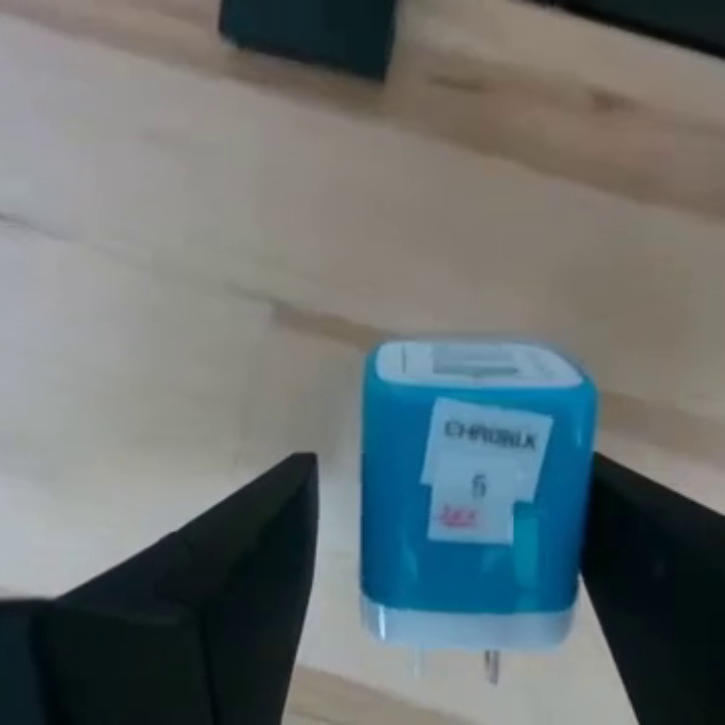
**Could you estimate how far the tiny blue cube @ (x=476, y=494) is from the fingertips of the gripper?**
2.2 centimeters, roughly.

